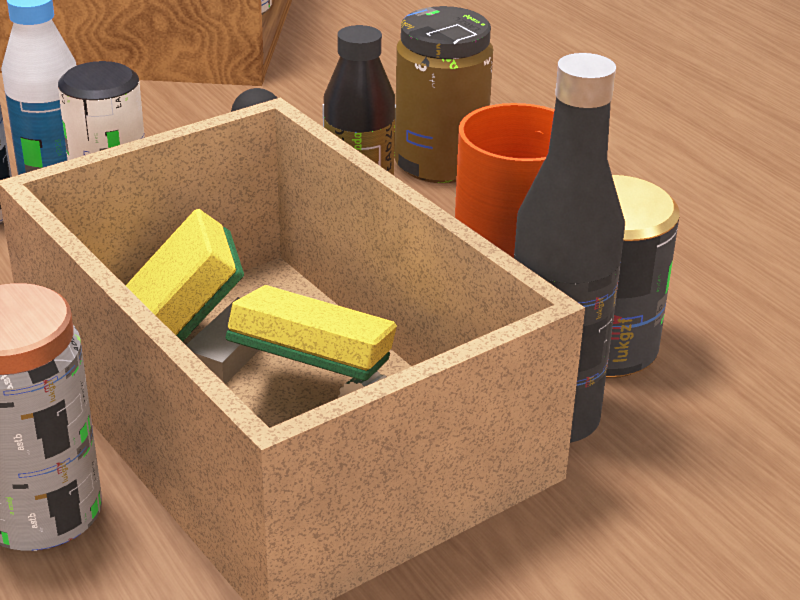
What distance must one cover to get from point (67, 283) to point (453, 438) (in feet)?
0.787

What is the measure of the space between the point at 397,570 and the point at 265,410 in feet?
0.499

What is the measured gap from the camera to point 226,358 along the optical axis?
0.861m

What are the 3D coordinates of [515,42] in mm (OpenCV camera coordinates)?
(108, -240, 1308)

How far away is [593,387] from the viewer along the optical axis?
81.8cm

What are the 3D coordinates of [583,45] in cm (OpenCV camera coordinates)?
(17.1, -23.7, 130.5)

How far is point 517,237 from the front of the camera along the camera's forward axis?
0.781 m

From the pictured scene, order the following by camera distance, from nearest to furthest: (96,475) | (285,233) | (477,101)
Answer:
(96,475)
(285,233)
(477,101)

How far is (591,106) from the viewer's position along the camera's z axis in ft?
2.375

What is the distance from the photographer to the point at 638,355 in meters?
0.877

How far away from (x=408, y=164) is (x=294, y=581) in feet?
1.504

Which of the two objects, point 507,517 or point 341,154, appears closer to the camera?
point 507,517

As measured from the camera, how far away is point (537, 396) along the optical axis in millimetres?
752

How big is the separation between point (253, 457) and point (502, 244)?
326 mm

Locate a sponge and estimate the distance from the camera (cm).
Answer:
(189,274), 84.0 cm

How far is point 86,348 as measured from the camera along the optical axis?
0.802 metres

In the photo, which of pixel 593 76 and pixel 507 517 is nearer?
pixel 593 76

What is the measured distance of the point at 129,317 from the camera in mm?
726
